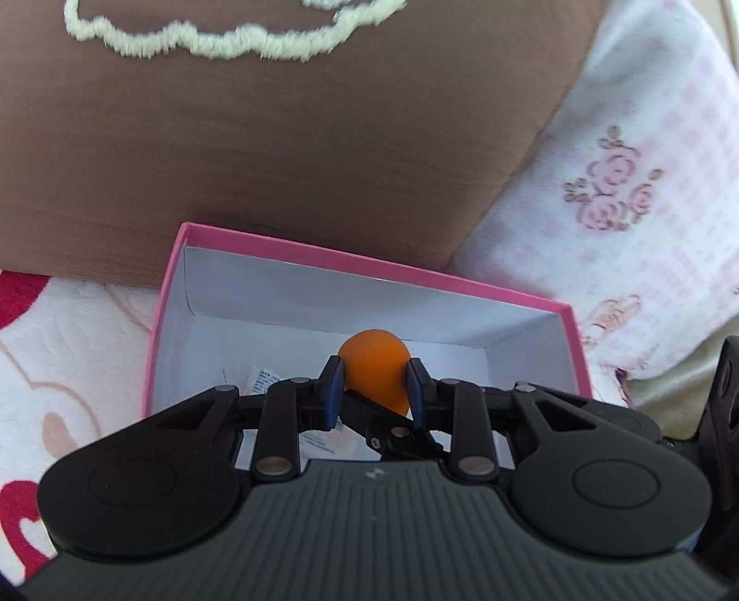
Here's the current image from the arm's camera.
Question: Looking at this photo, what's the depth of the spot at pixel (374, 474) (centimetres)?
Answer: Approx. 5.5 centimetres

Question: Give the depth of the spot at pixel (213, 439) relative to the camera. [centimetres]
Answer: Approx. 6.5 centimetres

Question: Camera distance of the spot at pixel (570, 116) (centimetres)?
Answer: Approx. 19.1 centimetres

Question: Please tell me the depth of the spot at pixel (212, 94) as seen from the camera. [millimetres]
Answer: Approx. 110 millimetres

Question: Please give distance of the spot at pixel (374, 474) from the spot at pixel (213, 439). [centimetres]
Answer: Approx. 3.7 centimetres

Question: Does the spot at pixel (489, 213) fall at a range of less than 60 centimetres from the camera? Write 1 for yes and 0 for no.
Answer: 1

